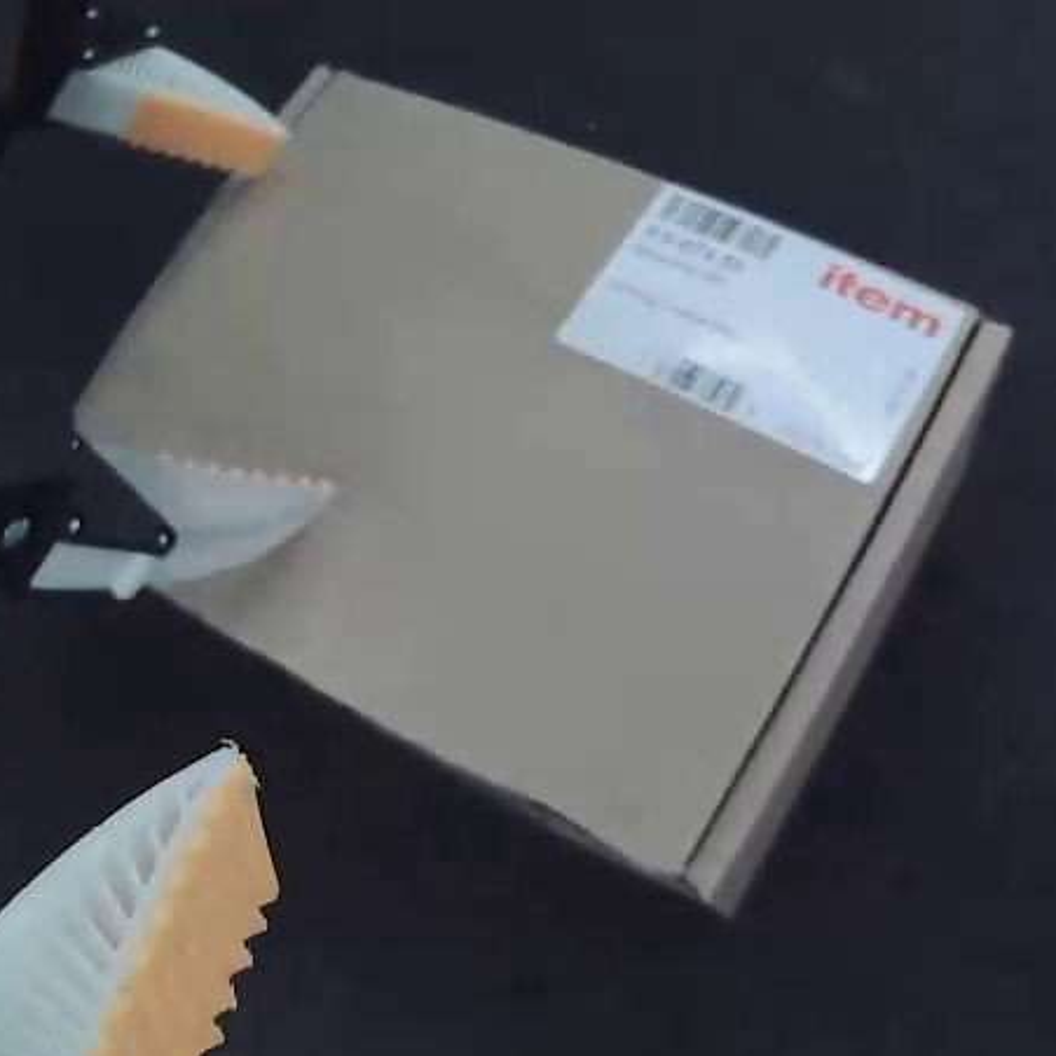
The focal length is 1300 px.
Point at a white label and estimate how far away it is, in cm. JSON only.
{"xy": [757, 328], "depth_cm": 24.3}
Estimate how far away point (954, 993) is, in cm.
29.6
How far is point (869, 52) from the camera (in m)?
0.39
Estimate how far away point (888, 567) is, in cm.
23.6
